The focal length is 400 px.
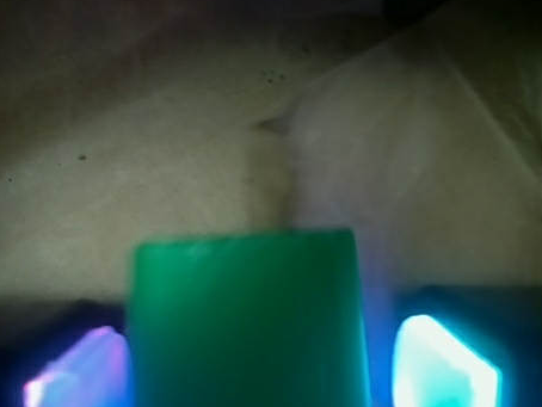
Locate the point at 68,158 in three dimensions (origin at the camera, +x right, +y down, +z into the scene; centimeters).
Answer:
(-3.5, -0.8, 6.5)

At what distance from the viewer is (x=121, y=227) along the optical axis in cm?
6.6

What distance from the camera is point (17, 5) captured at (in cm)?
5.5

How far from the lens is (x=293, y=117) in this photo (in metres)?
0.072

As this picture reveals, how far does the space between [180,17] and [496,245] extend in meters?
0.069

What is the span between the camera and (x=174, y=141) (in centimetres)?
6.9

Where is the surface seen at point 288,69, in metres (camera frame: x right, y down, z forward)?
(0.003, -0.025, 0.072)

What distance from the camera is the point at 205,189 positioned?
0.227 ft

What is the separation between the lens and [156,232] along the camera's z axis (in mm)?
67

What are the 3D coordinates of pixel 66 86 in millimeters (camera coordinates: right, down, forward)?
(-35, -20, 63)

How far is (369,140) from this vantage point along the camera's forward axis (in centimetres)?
7.2

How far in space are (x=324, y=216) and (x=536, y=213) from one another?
40 millimetres

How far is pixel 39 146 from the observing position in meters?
0.064

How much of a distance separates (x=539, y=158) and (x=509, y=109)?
0.035ft

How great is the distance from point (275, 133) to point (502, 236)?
0.045m

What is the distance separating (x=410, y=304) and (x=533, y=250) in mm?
26

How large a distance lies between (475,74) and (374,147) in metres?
0.024

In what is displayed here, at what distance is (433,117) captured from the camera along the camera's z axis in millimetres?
74
